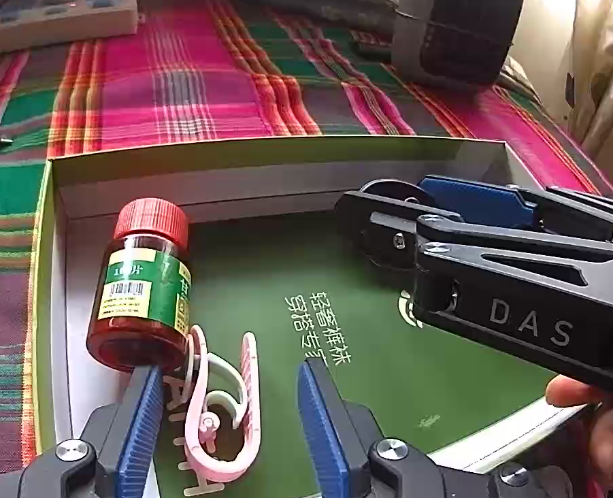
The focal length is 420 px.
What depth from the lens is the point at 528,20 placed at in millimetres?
534

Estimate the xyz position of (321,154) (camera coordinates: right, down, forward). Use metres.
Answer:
(0.008, -0.043, 0.187)

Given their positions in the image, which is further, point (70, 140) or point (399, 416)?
point (70, 140)

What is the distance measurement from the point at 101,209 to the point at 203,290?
5.9cm

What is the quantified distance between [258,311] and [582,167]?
1.232 ft

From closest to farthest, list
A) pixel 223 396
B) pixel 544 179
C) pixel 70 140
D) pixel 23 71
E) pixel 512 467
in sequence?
pixel 512 467, pixel 223 396, pixel 70 140, pixel 23 71, pixel 544 179

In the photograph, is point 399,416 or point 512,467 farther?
point 399,416

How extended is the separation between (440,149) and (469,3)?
7.13 inches

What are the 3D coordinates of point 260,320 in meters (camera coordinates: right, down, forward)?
(-0.017, 0.027, 0.155)

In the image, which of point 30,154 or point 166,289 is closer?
point 166,289

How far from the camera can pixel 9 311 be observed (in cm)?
12.9

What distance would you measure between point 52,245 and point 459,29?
33.9 cm

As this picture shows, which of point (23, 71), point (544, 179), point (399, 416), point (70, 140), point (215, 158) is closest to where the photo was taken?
point (399, 416)

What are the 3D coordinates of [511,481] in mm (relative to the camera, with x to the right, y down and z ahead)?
(44, 45, 68)

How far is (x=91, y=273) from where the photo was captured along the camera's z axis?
148 mm

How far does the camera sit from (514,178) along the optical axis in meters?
0.224

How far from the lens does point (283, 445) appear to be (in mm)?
126

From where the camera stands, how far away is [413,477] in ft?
0.233

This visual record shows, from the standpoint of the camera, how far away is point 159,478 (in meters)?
0.107

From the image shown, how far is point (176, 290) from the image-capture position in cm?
12.3

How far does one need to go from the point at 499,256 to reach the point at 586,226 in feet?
0.269

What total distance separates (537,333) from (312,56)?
0.314 metres

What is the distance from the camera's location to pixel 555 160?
0.338m
